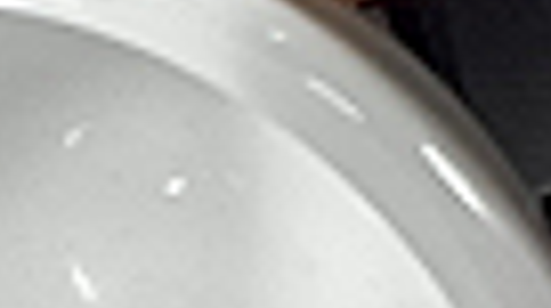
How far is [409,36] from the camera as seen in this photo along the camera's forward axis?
0.638 meters

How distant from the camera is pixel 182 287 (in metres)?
0.171

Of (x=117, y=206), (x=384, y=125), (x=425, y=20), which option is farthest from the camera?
(x=425, y=20)

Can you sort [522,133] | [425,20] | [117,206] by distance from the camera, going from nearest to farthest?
[117,206]
[522,133]
[425,20]

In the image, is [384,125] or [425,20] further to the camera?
[425,20]

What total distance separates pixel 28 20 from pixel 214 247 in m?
0.060

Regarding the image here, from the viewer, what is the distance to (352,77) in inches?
4.10

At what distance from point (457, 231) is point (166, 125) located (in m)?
0.079

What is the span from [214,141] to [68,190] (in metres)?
0.035

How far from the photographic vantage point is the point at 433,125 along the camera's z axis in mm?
104

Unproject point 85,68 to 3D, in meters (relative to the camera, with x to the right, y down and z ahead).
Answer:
(-0.039, -0.018, 0.161)

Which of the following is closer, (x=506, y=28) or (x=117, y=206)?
(x=117, y=206)

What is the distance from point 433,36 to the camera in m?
0.644

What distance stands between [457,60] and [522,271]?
54.6cm

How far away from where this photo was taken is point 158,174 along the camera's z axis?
167 millimetres

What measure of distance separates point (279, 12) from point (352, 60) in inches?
0.49

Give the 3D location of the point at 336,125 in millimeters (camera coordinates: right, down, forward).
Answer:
(9, -4, 105)

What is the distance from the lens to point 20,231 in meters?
0.174

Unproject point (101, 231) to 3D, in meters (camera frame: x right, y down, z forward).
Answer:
(-0.037, 0.016, 0.172)

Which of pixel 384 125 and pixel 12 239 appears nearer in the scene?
pixel 384 125

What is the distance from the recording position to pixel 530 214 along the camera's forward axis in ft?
0.352

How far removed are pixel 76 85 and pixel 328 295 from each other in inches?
2.73

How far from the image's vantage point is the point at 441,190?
10.3cm
